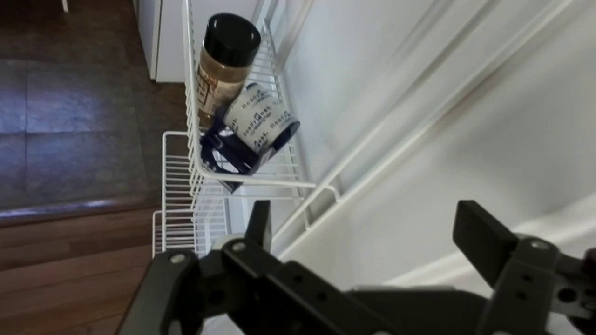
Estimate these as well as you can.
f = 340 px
1. For this image, determine the depth of the point at [517, 103].
roughly 17.6 centimetres
2. Could you estimate how far the point at [426, 119] is from the camera?
roughly 22.7 centimetres
3. Compute the depth of the slim black-capped amber jar at [225, 69] in camera coordinates.
roughly 28.4 centimetres
